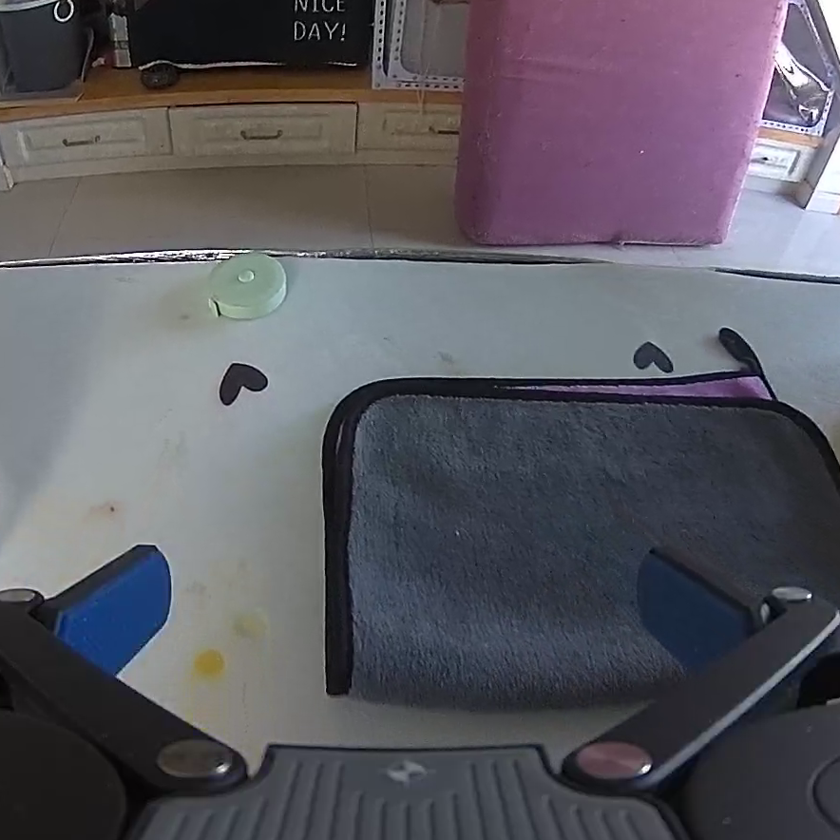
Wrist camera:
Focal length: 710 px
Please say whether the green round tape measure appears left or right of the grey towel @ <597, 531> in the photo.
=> Left.
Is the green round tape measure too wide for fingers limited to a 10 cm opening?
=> Nope.
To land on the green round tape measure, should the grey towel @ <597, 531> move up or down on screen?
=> Up.
